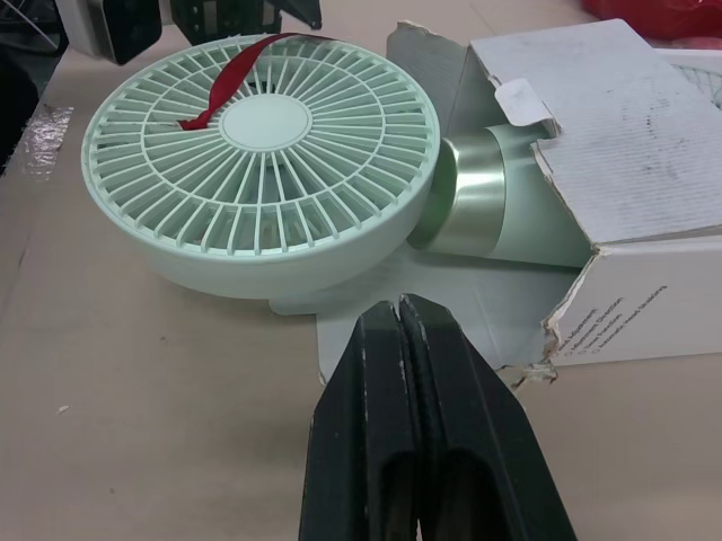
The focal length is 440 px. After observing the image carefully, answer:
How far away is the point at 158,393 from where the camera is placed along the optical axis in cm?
17.4

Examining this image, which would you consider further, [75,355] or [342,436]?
[75,355]

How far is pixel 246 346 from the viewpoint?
0.192 metres

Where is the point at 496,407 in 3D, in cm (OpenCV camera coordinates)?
(1.9, 1.9, 6.3)

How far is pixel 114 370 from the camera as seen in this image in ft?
0.588

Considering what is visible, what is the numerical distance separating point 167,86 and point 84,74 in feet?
0.625

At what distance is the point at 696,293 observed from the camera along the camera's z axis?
0.167m

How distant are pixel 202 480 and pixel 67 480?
0.046 metres

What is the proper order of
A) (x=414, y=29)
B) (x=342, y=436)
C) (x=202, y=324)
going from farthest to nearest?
(x=414, y=29)
(x=202, y=324)
(x=342, y=436)

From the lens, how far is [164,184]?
157mm

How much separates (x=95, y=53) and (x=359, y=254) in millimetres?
196

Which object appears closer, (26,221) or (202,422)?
(202,422)

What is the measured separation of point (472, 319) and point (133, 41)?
0.238m

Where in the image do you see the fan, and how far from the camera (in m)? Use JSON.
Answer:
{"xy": [265, 182], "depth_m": 0.163}

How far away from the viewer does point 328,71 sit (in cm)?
20.3

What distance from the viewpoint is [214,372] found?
182 mm

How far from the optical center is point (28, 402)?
0.168m

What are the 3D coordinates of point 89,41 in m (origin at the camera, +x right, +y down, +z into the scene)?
(-0.141, -0.120, 0.228)
